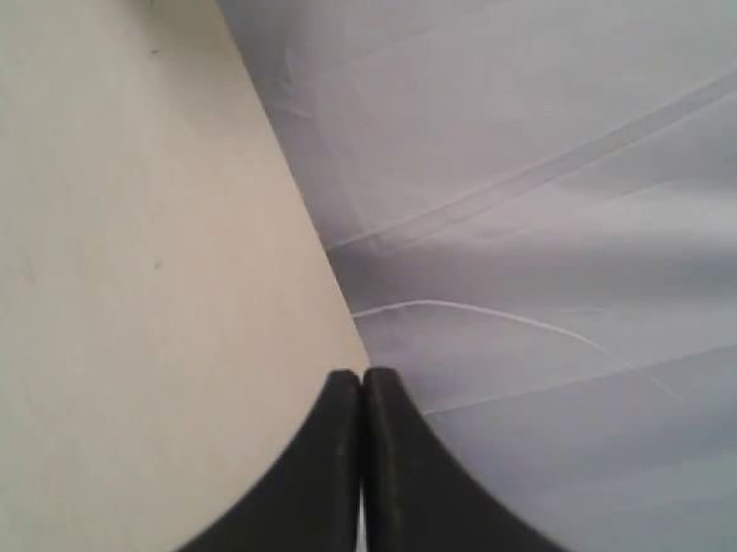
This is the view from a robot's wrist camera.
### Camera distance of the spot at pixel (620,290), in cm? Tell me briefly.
Somewhere near 81.4 centimeters.

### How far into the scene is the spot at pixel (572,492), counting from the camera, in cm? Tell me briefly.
Roughly 96.4 centimeters from the viewpoint.

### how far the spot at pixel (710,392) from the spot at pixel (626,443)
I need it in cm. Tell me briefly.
Straight line: 13.6 centimeters.

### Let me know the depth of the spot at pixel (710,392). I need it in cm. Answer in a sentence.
The spot at pixel (710,392) sits about 85.5 centimeters away.

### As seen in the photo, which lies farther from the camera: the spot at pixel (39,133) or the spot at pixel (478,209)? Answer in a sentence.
The spot at pixel (478,209), it's more distant.

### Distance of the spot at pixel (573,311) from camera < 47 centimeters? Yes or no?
no

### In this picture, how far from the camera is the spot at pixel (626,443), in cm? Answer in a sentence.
The camera is 91.1 centimeters from the spot at pixel (626,443).

